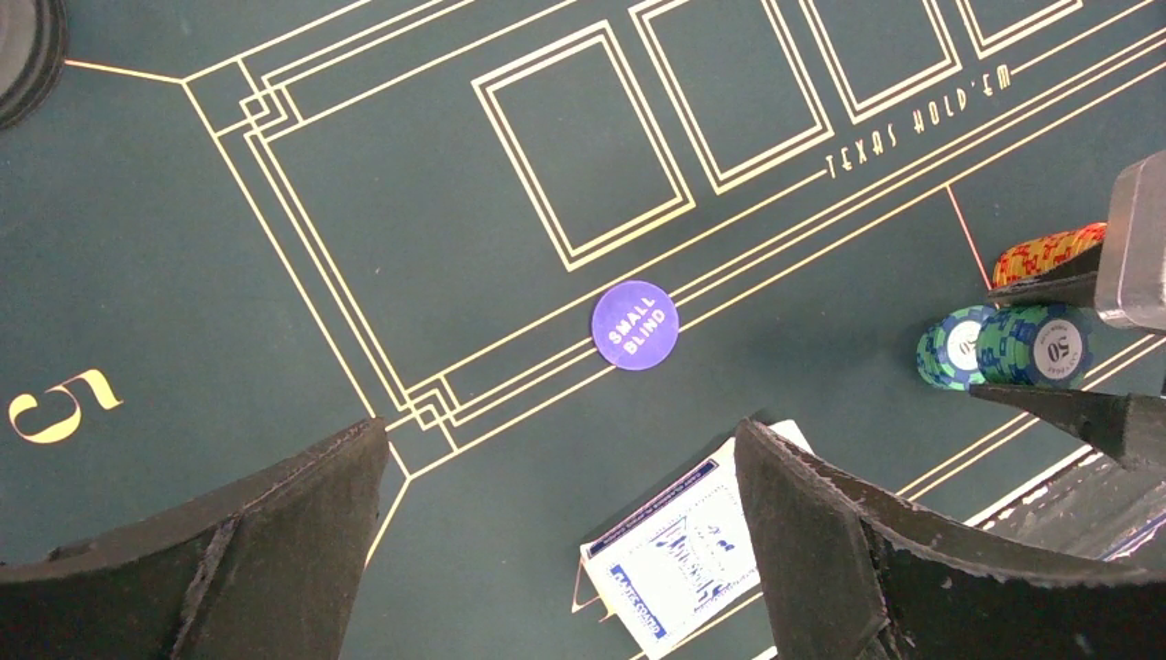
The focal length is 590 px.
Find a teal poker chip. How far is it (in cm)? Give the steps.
Position in the image: (945, 363)
Opposite edges: (947, 388), (958, 310)
Size in pixels = sqrt((958 - 947)**2 + (388 - 310)**2) = 79 px
Actual size ~ 4.3 cm
Depth = focal length * actual size / size in pixels = 590 * 4.3 / 79 = 32.1 cm
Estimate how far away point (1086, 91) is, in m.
0.356
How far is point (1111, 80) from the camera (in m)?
0.358
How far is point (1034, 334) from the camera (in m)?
0.249
